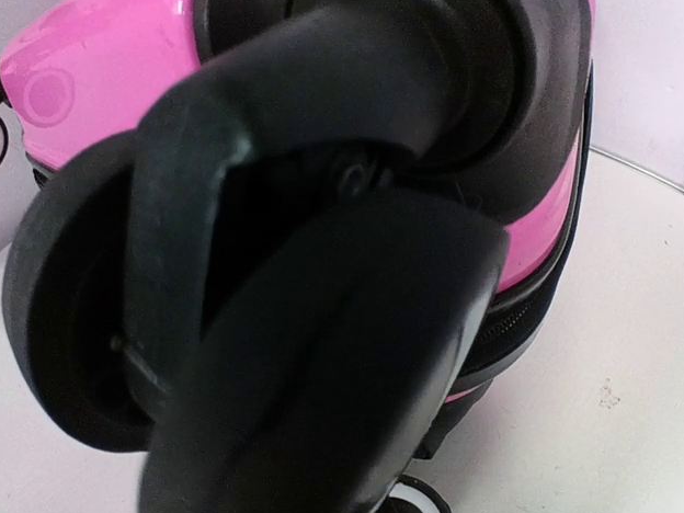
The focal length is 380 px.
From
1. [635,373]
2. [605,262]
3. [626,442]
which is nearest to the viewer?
[626,442]

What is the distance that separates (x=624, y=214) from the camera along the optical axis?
280mm

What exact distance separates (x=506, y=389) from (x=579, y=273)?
0.115 meters

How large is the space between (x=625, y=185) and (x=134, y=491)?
1.600 ft

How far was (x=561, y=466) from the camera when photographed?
16.0 cm

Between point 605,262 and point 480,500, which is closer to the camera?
point 480,500

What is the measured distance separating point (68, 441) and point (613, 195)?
0.510 m

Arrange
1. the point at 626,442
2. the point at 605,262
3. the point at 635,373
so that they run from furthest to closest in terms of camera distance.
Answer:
the point at 605,262
the point at 635,373
the point at 626,442

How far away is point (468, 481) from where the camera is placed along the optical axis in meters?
0.167

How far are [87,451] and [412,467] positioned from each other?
21.6 centimetres

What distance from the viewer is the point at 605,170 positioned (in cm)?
32.5

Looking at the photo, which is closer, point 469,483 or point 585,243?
point 469,483

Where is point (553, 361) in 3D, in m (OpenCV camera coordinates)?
(0.132, 0.065, 0.205)

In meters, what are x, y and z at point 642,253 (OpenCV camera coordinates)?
(0.252, -0.003, 0.247)

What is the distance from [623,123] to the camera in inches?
13.39

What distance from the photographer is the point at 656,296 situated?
218mm

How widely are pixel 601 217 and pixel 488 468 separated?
0.241 meters

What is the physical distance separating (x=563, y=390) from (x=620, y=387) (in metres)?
0.042

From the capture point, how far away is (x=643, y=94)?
30.0 cm

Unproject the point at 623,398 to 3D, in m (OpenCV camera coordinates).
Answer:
(0.173, 0.087, 0.176)

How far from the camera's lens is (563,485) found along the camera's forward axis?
6.01 inches

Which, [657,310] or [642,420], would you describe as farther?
[657,310]

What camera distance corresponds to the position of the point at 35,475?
18.0 cm
